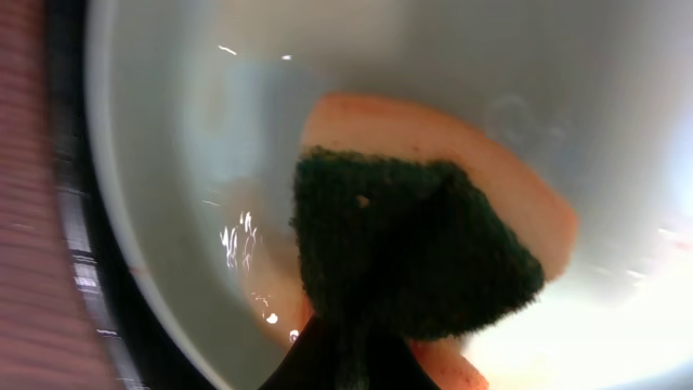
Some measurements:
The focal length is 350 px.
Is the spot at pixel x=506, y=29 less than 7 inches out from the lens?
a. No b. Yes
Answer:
b.
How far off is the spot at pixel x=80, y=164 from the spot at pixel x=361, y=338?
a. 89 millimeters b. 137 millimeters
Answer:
a.
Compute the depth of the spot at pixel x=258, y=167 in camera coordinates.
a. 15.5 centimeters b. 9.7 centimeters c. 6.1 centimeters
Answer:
b.
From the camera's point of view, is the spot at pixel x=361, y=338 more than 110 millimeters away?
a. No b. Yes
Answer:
a.
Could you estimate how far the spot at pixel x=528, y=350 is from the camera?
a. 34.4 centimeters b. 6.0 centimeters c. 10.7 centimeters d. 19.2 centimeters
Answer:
c.
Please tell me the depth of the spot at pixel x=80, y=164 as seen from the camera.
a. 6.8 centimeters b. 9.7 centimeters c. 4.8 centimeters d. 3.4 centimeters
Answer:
b.
